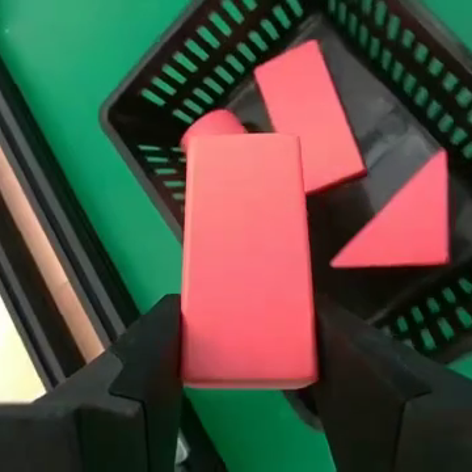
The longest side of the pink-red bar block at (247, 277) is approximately 2.4 in.
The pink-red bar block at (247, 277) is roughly 1.1 in across.
